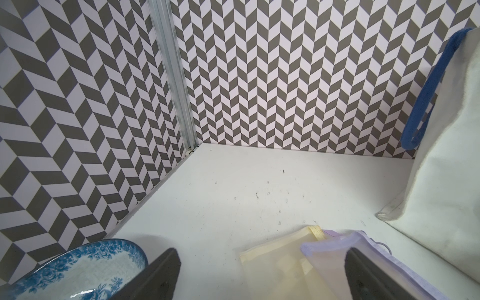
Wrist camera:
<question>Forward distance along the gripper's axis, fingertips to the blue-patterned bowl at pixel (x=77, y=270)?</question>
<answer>4.8 cm</answer>
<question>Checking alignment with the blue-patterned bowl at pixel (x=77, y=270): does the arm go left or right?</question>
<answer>left</answer>
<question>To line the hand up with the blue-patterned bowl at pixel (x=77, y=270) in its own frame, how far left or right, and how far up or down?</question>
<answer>left by 18.7 cm / down by 9.3 cm</answer>
